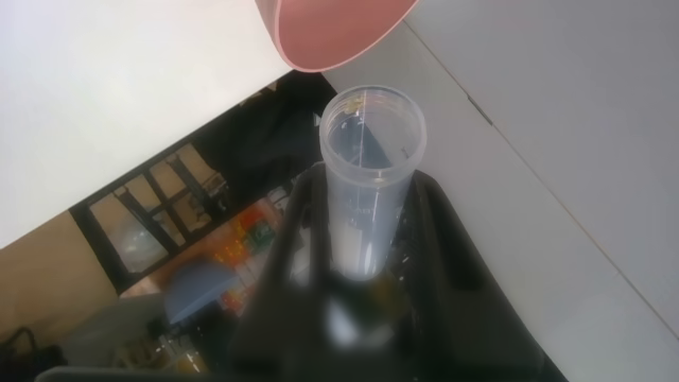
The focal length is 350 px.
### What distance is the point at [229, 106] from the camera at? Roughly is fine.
0.37 m.

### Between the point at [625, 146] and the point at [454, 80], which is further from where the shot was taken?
The point at [454, 80].

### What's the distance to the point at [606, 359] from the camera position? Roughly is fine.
0.46 m.

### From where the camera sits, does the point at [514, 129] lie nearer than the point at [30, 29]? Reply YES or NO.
NO.

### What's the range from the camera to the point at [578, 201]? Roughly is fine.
0.36 m.

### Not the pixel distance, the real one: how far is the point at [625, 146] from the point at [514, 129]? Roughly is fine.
0.11 m.

